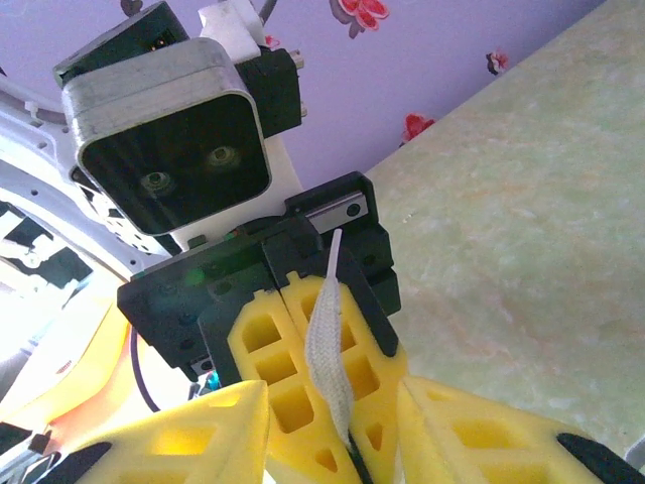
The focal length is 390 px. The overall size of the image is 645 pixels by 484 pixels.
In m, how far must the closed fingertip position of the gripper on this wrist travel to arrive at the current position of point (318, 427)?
0.015

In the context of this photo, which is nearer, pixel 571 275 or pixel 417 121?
pixel 571 275

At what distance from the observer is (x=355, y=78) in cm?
67.5

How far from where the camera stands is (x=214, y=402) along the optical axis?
0.078 meters

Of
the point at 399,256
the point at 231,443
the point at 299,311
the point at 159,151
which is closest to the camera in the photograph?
the point at 231,443

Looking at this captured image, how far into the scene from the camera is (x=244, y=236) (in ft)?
0.467

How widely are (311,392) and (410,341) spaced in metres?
0.289

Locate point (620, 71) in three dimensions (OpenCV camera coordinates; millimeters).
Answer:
(351, -204, 462)

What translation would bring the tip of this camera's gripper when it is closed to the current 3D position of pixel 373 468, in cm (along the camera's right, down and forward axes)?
(1.0, 1.8, 0.2)

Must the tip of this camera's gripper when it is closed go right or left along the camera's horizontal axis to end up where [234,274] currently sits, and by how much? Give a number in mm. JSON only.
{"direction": "left", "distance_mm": 33}

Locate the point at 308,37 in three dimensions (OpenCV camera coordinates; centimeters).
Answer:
(-2.7, -33.3, 63.4)

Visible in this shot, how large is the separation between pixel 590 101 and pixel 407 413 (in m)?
0.517

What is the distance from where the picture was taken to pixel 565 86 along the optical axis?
0.504 metres

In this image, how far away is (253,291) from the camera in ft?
0.415

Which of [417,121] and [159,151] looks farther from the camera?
[417,121]

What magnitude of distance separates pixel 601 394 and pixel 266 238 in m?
0.254

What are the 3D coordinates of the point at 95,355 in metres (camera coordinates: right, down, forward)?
(-0.389, 0.191, 0.658)

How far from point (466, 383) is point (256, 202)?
25.0cm

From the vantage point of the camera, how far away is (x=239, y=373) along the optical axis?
0.363 feet

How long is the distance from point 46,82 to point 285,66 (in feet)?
2.076

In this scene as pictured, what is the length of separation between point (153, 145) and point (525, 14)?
0.775 meters

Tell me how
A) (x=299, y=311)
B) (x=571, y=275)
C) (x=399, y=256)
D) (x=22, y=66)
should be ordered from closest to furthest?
(x=299, y=311) → (x=571, y=275) → (x=399, y=256) → (x=22, y=66)

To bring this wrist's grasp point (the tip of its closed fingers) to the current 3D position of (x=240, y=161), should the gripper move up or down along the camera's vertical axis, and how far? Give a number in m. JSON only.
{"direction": "up", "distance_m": 0.059}

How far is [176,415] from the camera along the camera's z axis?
0.237ft

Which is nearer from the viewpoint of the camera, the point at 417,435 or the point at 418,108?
the point at 417,435

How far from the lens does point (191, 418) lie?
0.071 m

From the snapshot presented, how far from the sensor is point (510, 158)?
0.472 meters
